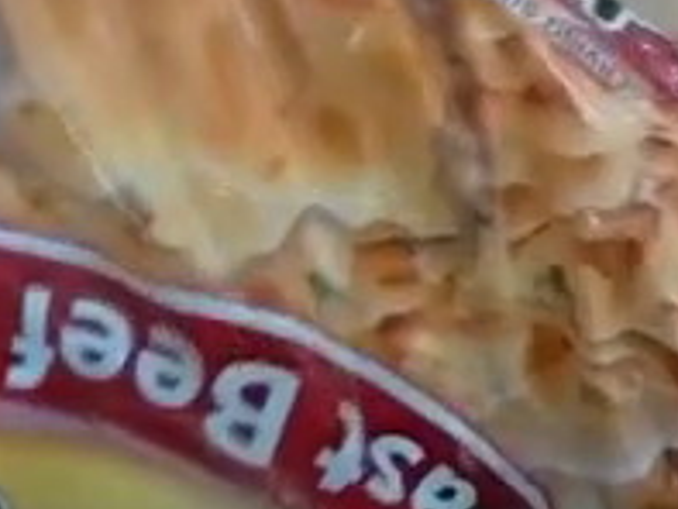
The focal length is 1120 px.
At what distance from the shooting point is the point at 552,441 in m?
0.099

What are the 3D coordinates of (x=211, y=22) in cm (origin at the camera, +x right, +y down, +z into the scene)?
(-1.0, -2.0, 10.2)

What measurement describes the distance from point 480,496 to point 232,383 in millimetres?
25

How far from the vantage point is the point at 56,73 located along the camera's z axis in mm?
103

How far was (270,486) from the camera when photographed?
4.12 inches

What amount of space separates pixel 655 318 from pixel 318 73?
36mm

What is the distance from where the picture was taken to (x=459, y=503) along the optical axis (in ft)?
0.333

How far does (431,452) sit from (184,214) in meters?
0.030

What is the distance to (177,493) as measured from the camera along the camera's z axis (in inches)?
4.19

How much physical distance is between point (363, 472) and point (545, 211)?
29 millimetres

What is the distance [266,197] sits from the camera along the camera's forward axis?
3.99 inches

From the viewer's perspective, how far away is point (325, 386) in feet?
0.333

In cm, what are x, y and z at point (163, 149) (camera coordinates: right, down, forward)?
(-1.5, -0.9, 10.2)

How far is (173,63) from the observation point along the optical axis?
0.102 m

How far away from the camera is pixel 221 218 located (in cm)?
10.2

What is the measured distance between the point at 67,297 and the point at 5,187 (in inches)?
0.42

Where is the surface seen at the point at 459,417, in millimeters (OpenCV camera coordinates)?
(11, 15, 101)
